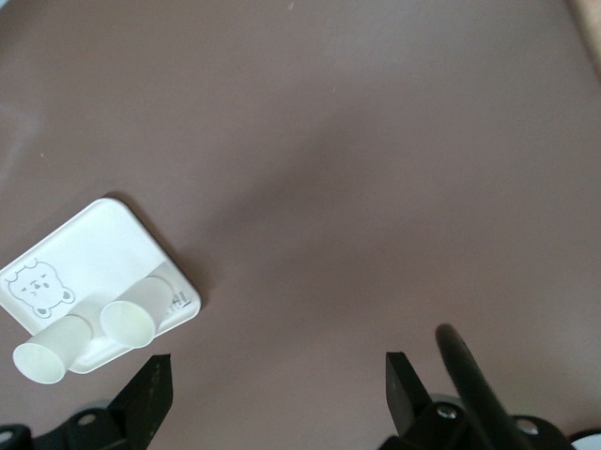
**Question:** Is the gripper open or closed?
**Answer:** The gripper is open, with its two black jaws spread wide apart.

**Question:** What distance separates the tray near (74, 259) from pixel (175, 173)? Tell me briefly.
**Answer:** About 224 mm apart.

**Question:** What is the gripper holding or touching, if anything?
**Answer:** It isn't holding anything.

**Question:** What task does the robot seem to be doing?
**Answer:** Possibly handling white cups on a tray

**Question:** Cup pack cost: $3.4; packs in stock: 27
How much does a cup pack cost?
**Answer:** $3.4

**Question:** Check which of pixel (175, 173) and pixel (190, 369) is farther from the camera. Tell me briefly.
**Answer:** Pixel (190, 369), by depth.

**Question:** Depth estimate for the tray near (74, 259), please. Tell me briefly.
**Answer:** About 547 mm.

